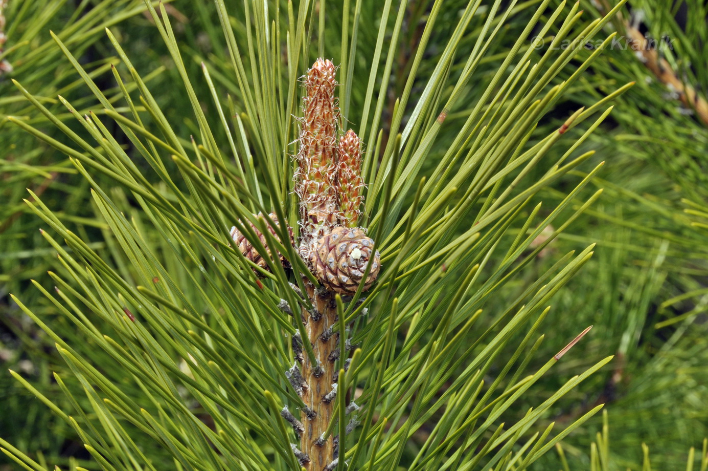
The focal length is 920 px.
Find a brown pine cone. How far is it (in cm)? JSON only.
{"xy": [345, 260], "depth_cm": 24.1}
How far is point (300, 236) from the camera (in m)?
0.267
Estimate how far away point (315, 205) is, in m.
0.258
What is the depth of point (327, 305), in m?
0.257
